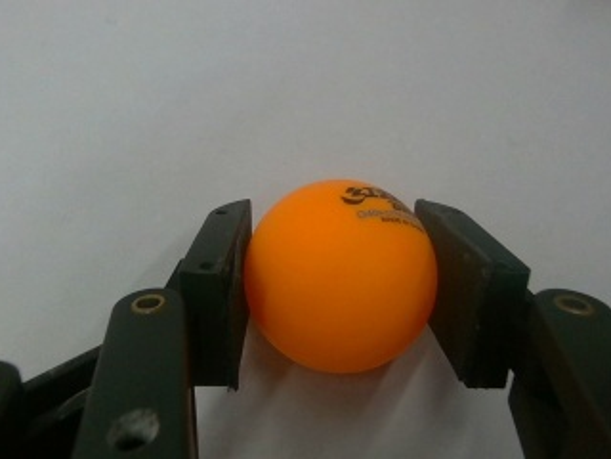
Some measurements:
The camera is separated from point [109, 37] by 15 centimetres.
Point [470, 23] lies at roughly 16 centimetres from the camera.
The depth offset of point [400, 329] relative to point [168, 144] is -6 centimetres.
